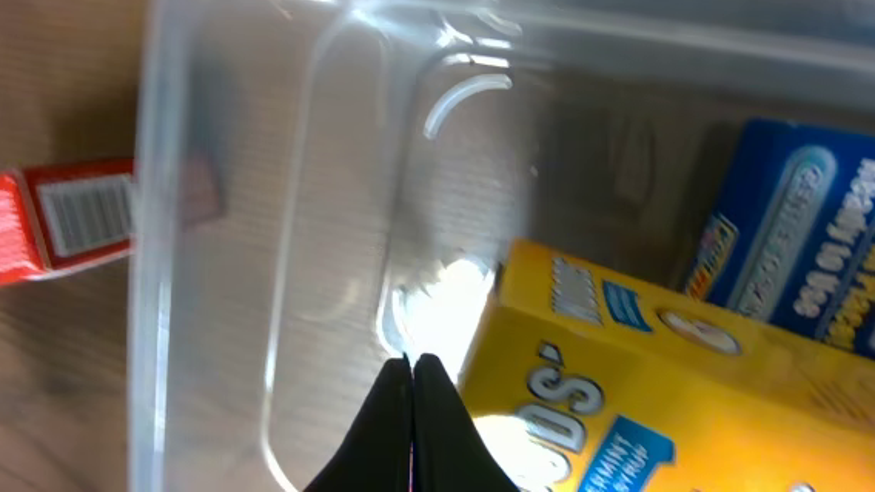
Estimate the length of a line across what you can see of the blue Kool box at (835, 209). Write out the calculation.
Actual size: about 4.5 cm
Edges: (795, 332), (860, 136)
Size in pixels = sqrt((860 - 795)^2 + (332 - 136)^2) = 206 px
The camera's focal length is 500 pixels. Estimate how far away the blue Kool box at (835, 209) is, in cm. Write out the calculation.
Depth = focal length * actual size / size in pixels = 500 * 4.5 / 206 = 10.9 cm
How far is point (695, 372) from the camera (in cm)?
8.6
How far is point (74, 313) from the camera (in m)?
0.226
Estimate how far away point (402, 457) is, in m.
0.061
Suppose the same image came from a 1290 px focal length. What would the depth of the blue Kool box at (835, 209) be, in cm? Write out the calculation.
Depth = focal length * actual size / size in pixels = 1290 * 4.5 / 206 = 28.2 cm
